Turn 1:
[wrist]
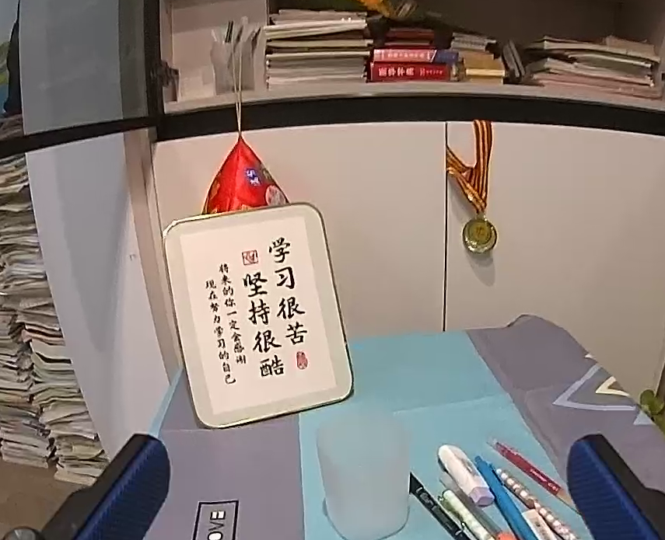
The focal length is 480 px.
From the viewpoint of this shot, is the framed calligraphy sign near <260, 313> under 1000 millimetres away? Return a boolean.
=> true
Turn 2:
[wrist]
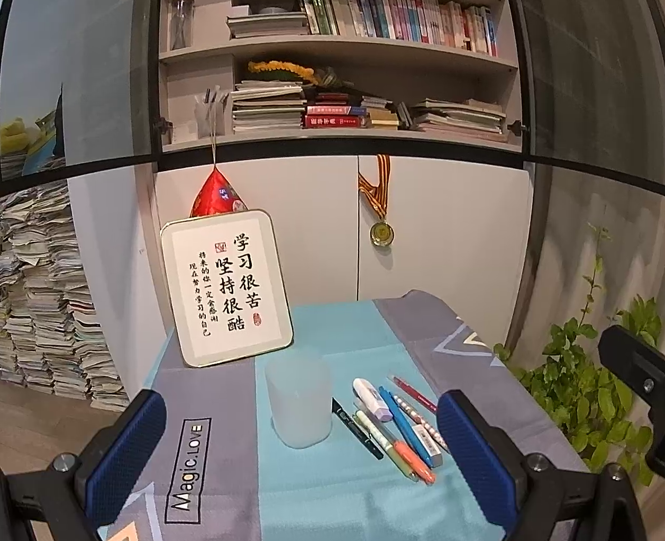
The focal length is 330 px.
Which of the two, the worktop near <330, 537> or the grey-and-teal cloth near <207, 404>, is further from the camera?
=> the grey-and-teal cloth
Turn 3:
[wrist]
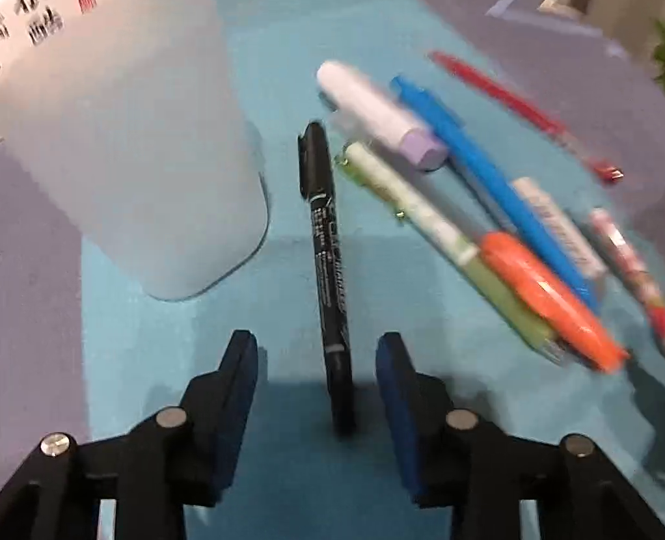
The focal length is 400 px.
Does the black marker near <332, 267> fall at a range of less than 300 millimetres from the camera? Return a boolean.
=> true
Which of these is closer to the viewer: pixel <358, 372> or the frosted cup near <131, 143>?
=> the frosted cup near <131, 143>
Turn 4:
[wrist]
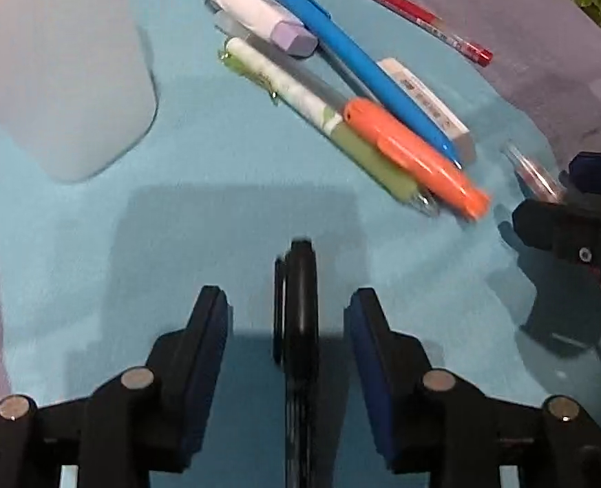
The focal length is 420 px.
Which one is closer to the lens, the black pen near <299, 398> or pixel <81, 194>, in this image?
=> the black pen near <299, 398>
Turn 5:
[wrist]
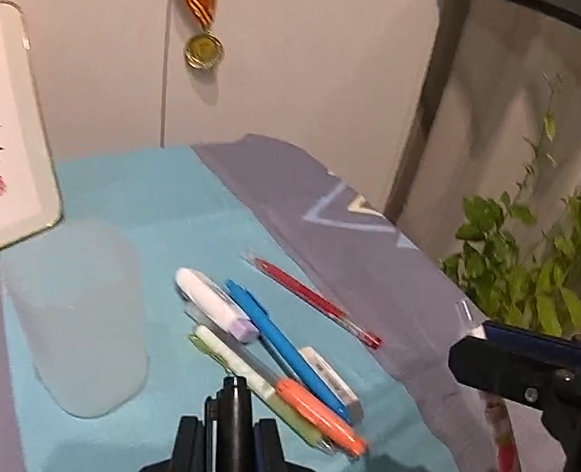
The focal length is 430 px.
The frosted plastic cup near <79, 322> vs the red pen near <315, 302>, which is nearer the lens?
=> the frosted plastic cup
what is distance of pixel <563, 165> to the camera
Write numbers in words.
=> six hundred sixty-four millimetres
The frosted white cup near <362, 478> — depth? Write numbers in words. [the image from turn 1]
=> three hundred twenty-three millimetres
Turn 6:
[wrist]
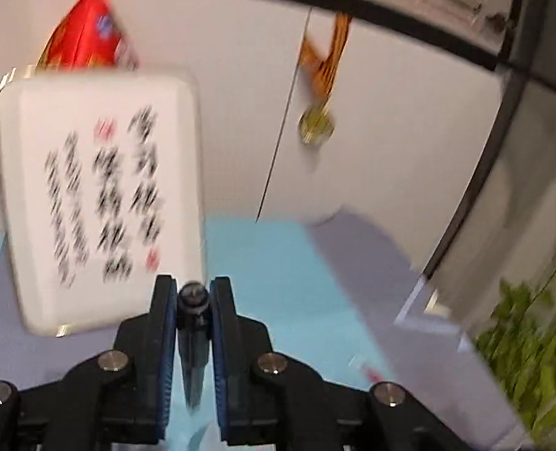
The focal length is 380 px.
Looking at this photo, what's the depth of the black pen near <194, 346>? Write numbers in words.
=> one hundred twenty-one millimetres
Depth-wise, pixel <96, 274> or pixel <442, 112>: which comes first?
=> pixel <96, 274>
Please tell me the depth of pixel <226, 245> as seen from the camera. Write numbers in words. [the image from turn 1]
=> five hundred forty-one millimetres
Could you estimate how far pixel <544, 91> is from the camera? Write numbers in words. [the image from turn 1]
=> seven hundred forty-five millimetres
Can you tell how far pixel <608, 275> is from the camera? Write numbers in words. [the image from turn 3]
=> one hundred forty-one millimetres
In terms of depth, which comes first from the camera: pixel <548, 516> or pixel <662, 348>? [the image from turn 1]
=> pixel <548, 516>
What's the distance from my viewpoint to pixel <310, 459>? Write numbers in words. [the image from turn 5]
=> two hundred twenty-five millimetres
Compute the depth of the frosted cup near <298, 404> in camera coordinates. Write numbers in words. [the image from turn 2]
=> three hundred eleven millimetres
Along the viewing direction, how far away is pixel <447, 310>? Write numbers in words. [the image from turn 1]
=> eight hundred sixty-eight millimetres
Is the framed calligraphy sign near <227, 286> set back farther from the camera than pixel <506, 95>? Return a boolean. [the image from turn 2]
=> false
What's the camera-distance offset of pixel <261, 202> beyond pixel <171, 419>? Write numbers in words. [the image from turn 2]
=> four hundred five millimetres
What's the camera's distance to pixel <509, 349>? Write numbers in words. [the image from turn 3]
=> one hundred thirty-one millimetres
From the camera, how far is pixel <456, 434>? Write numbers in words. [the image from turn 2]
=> ninety-one millimetres
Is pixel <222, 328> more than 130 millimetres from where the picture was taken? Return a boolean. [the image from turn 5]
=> true
